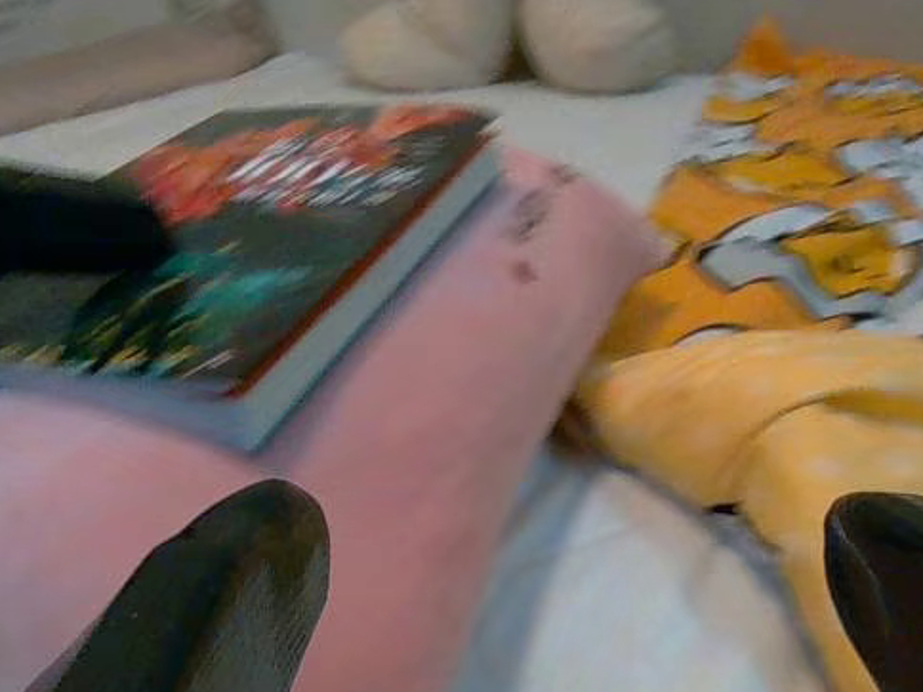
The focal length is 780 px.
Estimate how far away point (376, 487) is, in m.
0.213
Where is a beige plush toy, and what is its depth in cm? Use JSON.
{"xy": [592, 42], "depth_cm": 97.8}
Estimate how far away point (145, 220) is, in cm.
24.0
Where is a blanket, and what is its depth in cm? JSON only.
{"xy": [881, 309], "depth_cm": 45.8}
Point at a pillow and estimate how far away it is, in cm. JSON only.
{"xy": [54, 79], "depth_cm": 98.5}
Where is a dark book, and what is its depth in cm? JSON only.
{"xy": [300, 214], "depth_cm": 26.2}
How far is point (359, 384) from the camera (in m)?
0.225
